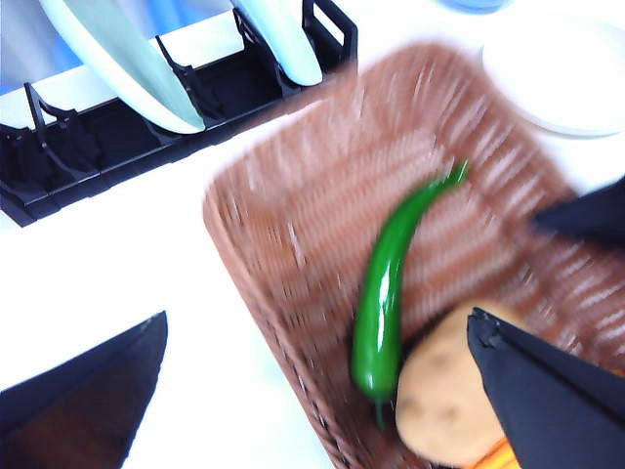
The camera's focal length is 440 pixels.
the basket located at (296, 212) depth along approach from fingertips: 23.8 cm
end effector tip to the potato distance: 5.4 cm
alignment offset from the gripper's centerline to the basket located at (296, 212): 2.0 cm to the left, 4.0 cm down
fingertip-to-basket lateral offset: 2.0 cm to the left
